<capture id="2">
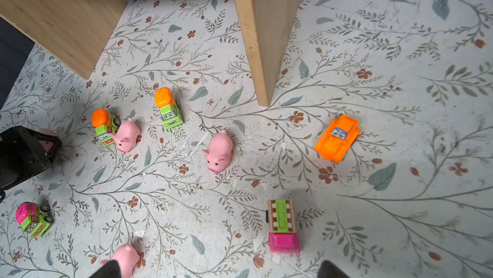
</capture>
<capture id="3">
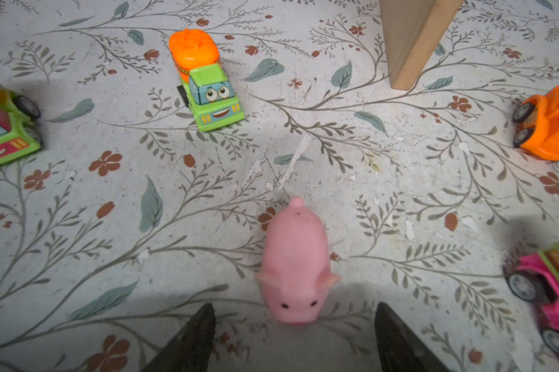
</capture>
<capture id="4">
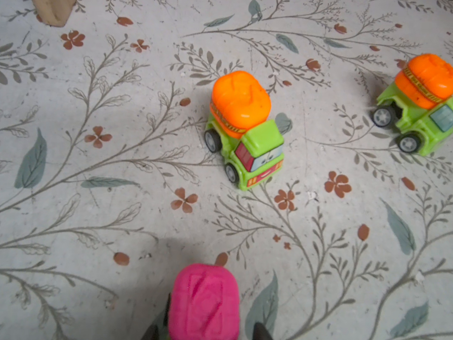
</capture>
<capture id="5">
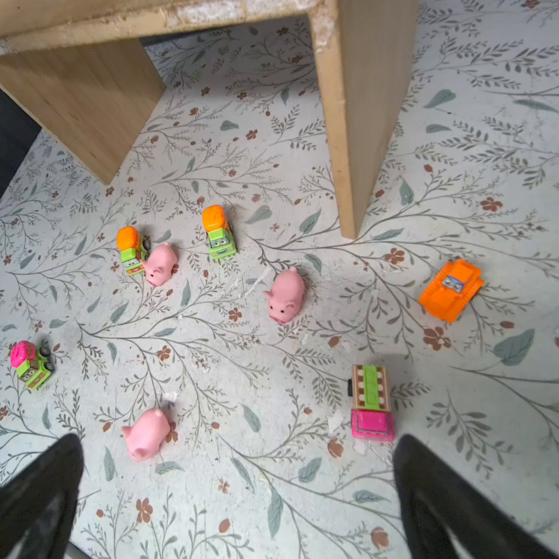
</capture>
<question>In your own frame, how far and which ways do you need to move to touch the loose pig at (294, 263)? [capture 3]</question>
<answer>right by 0.1 cm, up by 2.6 cm, forward by 0.4 cm</answer>
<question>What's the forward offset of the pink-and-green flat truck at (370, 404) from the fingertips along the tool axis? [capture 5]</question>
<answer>9.8 cm</answer>
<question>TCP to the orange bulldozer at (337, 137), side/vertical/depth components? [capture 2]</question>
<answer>right by 12.3 cm, up by 1.3 cm, forward by 12.7 cm</answer>
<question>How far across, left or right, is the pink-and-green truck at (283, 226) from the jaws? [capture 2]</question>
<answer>right by 6.2 cm</answer>
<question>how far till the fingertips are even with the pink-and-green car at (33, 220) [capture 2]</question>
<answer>17.5 cm</answer>
